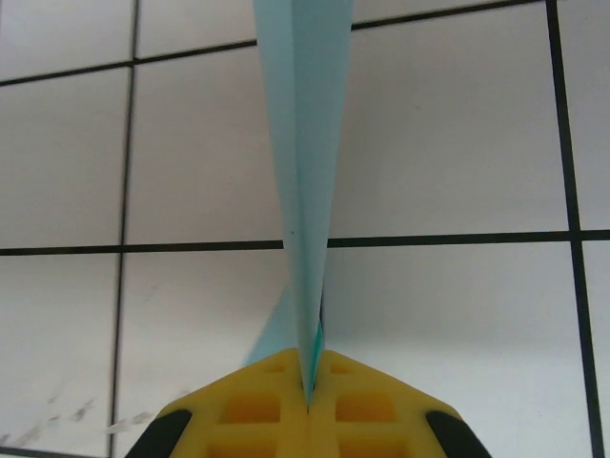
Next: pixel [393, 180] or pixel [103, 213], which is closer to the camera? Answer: Pixel [393, 180]
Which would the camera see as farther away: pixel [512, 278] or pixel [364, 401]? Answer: Pixel [512, 278]
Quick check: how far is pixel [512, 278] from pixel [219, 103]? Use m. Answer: 0.152 metres
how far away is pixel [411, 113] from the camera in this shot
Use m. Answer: 0.162 metres
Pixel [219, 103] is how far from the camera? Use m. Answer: 0.185 metres
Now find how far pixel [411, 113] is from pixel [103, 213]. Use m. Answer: 0.158 metres
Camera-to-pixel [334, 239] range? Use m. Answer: 0.163 metres
